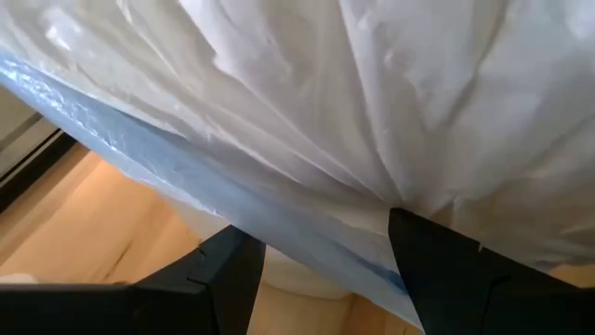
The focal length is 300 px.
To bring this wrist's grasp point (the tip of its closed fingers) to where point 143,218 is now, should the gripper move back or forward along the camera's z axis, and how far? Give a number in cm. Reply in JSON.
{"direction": "forward", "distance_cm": 19.9}

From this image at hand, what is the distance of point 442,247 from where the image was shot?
0.07 metres

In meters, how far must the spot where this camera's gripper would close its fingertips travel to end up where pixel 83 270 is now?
0.28

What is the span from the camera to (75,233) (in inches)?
11.92

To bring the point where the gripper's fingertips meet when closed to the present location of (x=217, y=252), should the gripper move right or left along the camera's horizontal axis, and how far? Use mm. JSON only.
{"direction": "left", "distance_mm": 30}

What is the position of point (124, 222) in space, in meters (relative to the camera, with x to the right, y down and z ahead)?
(-0.180, 0.054, 0.306)

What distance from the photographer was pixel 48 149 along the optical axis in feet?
1.19

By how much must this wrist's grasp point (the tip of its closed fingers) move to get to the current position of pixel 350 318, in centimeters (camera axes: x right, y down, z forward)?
(3.1, 9.9, 12.8)

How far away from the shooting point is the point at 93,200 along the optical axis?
1.067 feet

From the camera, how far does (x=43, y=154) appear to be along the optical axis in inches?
14.08

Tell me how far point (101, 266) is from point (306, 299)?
19.4 cm

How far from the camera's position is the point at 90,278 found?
273 millimetres

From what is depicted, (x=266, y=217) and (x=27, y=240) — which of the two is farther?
(x=27, y=240)

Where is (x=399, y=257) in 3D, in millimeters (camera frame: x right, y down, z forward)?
(32, 28, 97)

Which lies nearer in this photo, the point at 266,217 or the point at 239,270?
the point at 239,270

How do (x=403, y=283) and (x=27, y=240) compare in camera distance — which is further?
(x=27, y=240)

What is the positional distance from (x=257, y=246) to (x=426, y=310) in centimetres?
5.0

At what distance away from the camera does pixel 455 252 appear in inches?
2.81

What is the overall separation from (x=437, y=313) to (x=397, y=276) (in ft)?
0.07

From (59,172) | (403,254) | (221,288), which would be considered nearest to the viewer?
(221,288)

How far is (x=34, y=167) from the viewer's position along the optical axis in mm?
350

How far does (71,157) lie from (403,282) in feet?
1.37

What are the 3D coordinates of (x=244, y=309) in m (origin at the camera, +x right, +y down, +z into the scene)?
(-0.015, 0.038, 0.081)

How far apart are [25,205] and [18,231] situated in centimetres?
3.3

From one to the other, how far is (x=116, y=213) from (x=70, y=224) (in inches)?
1.86

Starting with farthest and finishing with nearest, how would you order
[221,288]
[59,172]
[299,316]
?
1. [59,172]
2. [299,316]
3. [221,288]

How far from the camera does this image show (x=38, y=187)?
341 millimetres
